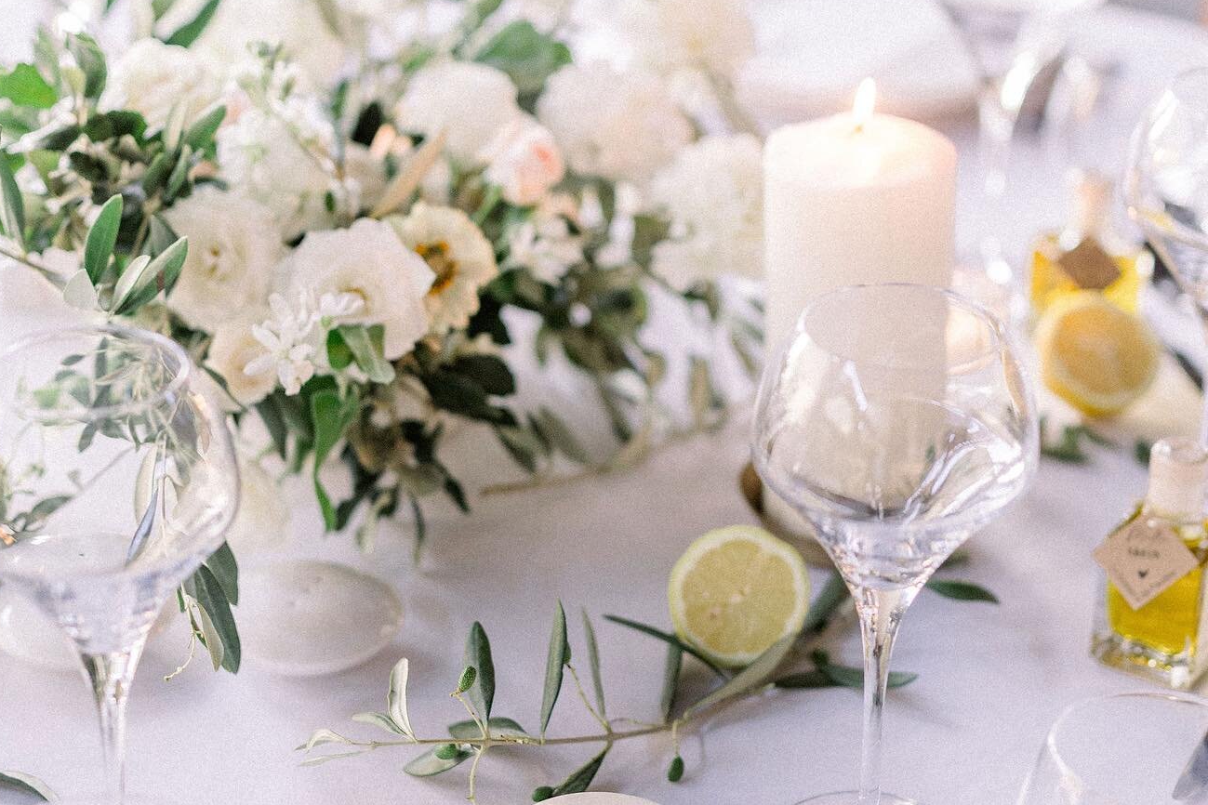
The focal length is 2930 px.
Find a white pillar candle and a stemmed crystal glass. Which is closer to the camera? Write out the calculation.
White pillar candle: at (856, 207), depth ≈ 110.3 cm
Stemmed crystal glass: at (889, 521), depth ≈ 94.6 cm
Depths: 94.6 < 110.3
Closer to the camera: stemmed crystal glass
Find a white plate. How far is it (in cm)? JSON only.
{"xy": [847, 33], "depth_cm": 160.4}
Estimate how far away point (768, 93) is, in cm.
150.0
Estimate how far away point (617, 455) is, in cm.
122.1
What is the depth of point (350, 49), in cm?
121.3
